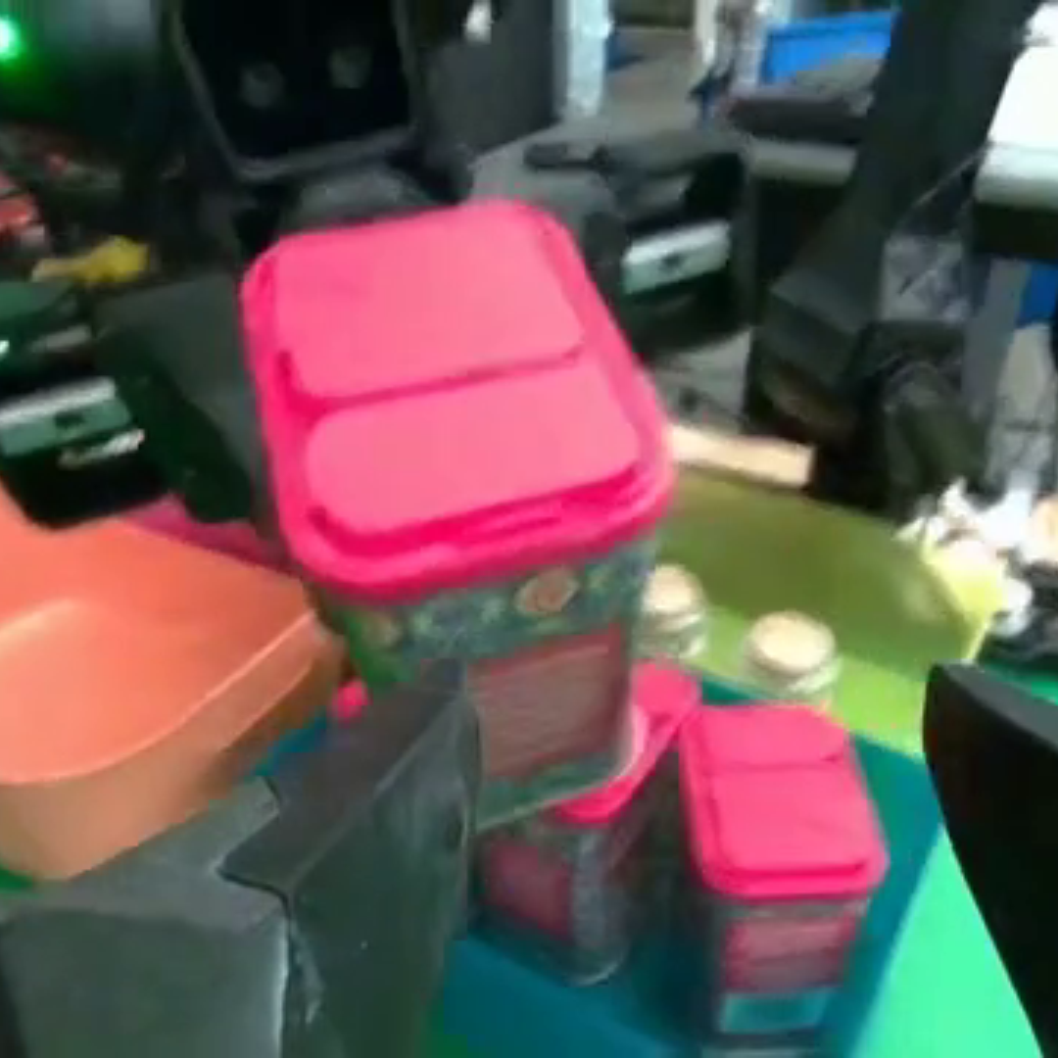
the red spice tin @ (x=454, y=395) width (real) (m): 0.046
closest between the orange bin and the red-lidded spice tin @ (x=789, y=850): red-lidded spice tin
length (the red spice tin @ (x=454, y=395)) (m): 0.100
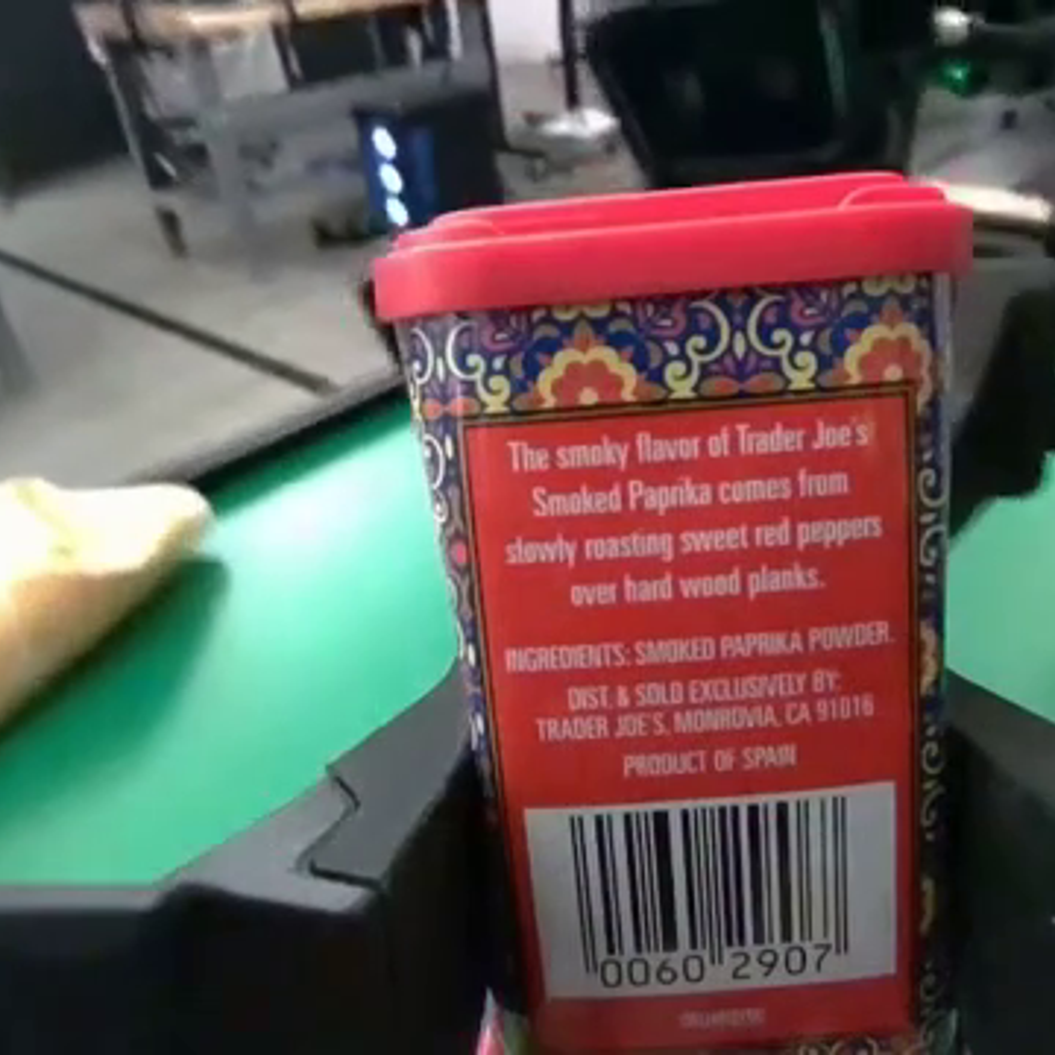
length (the red lid) (m): 0.043
